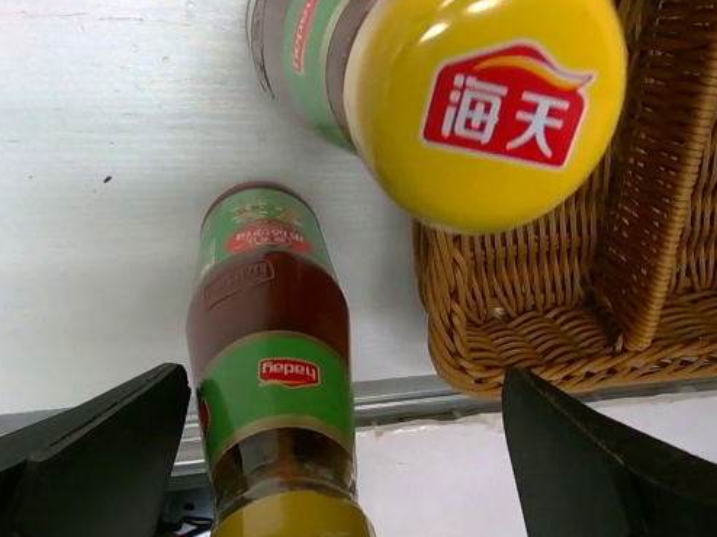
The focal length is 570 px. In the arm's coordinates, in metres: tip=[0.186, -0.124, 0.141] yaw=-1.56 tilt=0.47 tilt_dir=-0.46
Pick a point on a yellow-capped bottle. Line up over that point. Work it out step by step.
Yellow-capped bottle: pixel (470, 79)
Spot straight below the gripper: (341, 380)
Offset right in the picture ≈ 0.004 m
Offset up in the picture ≈ 0.078 m
Picture right, in the arm's axes = (cos(yaw), sin(yaw)) = (cos(-1.56), sin(-1.56)) = (0.011, -1.000)
Picture up, in the arm's axes = (-sin(yaw), cos(yaw)) = (1.000, 0.011)
Move = offset right × picture right + offset up × picture up = 0.004 × (0.011, -1.000) + 0.078 × (1.000, 0.011) = (0.078, -0.003) m
Target = tip + move = (0.186, -0.124) + (0.078, -0.003) = (0.264, -0.127) m
Distance to move = √(0.078² + (-0.003)²) = 0.078 m
Lined up before moving (within 0.02 m)? 0.078 ≥ 0.02, so no
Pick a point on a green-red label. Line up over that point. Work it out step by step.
Green-red label: pixel (275, 379)
Spot straight below the gripper: (341, 380)
Offset right in the picture ≈ -0.018 m
Offset up in the picture ≈ 0.010 m
Picture right, in the arm's axes = (cos(yaw), sin(yaw)) = (cos(-1.56), sin(-1.56)) = (0.011, -1.000)
Picture up, in the arm's axes = (-sin(yaw), cos(yaw)) = (1.000, 0.011)
Move = offset right × picture right + offset up × picture up = -0.018 × (0.011, -1.000) + 0.010 × (1.000, 0.011) = (0.010, 0.018) m
Target = tip + move = (0.186, -0.124) + (0.010, 0.018) = (0.196, -0.106) m
Distance to move = √(0.010² + 0.018²) = 0.021 m
Lined up before moving (within 0.02 m)? 0.021 ≥ 0.02, so no
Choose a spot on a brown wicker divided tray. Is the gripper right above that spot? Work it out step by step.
Brown wicker divided tray: pixel (687, 266)
Spot straight below the gripper: (341, 380)
Offset right in the picture ≈ 0.214 m
Offset up in the picture ≈ -0.033 m, after correcting for the viewing angle (in raw pixels, the point is above the landing spot)
Picture right, in the arm's axes = (cos(yaw), sin(yaw)) = (cos(-1.56), sin(-1.56)) = (0.011, -1.000)
Picture up, in the arm's axes = (-sin(yaw), cos(yaw)) = (1.000, 0.011)
Move = offset right × picture right + offset up × picture up = 0.214 × (0.011, -1.000) + (-0.033) × (1.000, 0.011) = (-0.031, -0.214) m
Target = tip + move = (0.186, -0.124) + (-0.031, -0.214) = (0.155, -0.338) m
Distance to move = √((-0.031)² + (-0.214)²) = 0.216 m
Lined up (within 0.02 m)? 0.216 ≥ 0.02, so no
